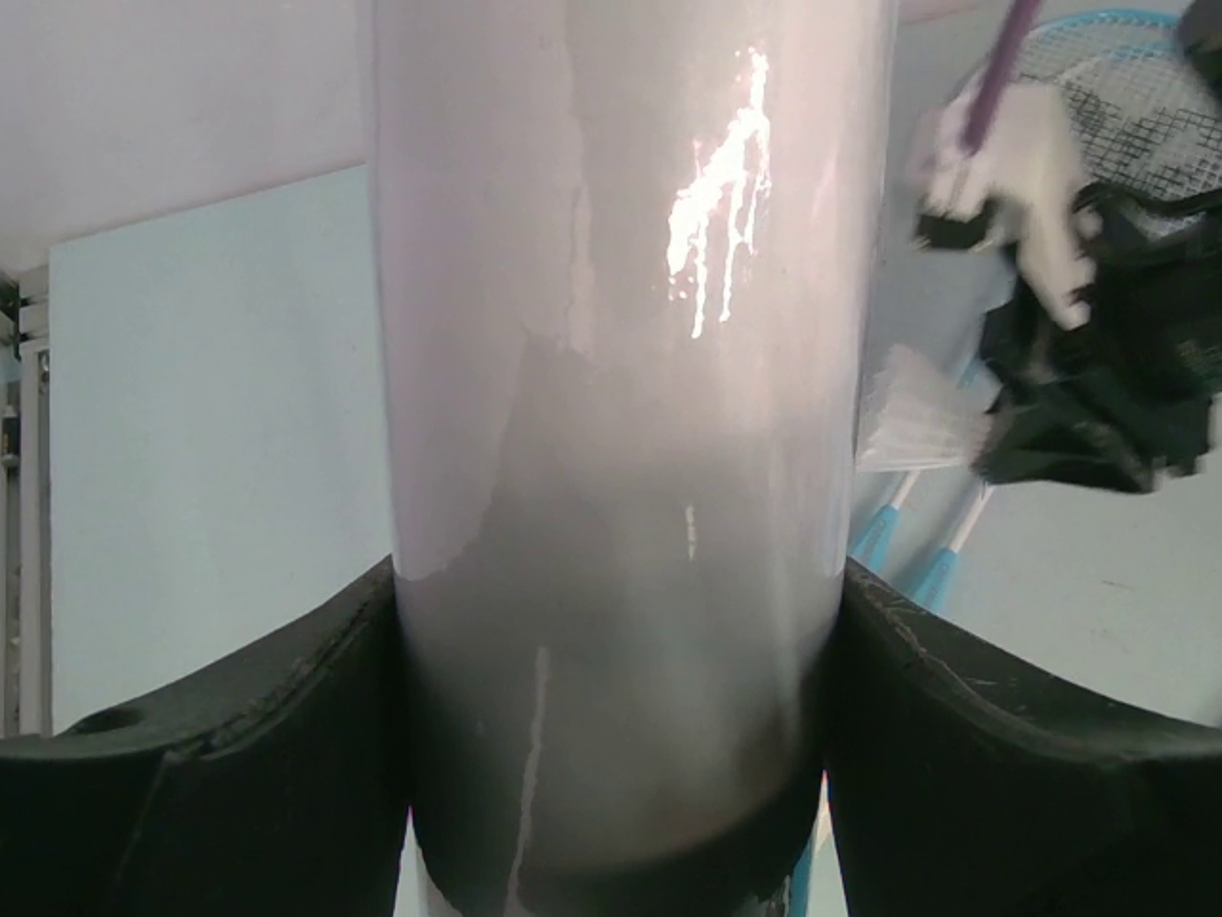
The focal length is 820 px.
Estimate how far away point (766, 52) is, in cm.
7.7
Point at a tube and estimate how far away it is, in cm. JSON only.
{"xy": [629, 161], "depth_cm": 7.8}
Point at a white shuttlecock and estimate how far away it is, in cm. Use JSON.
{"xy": [921, 430], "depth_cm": 37.7}
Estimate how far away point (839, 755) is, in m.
0.119
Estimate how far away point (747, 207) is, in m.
0.081
